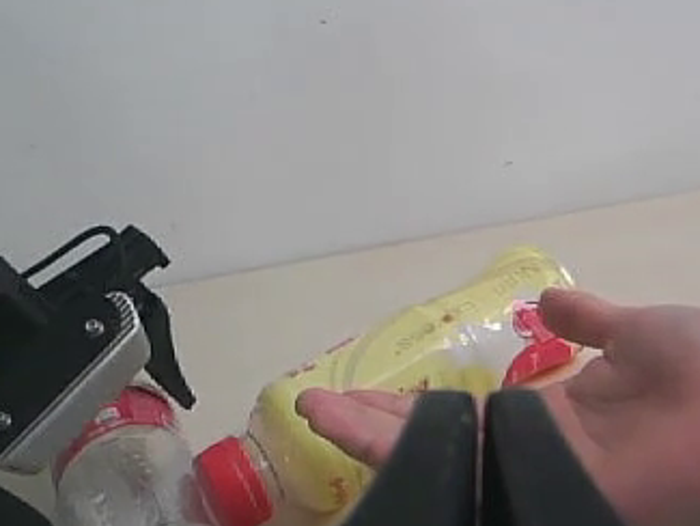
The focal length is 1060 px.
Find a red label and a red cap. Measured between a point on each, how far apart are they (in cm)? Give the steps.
Red label: at (141, 406), depth: about 47.9 cm
Red cap: at (235, 494), depth: about 43.1 cm
Difference in the image plane: about 5.9 cm
Depth difference = 47.9 - 43.1 = 4.8 cm
Total distance = sqrt(difference in the image plane^2 + depth difference^2) = sqrt(5.9^2 + 4.8^2) = 7.6 cm
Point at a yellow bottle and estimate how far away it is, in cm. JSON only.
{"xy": [474, 341], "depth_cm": 47.3}
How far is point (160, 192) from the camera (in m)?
0.72
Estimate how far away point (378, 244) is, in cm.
71.9
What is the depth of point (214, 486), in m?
0.43
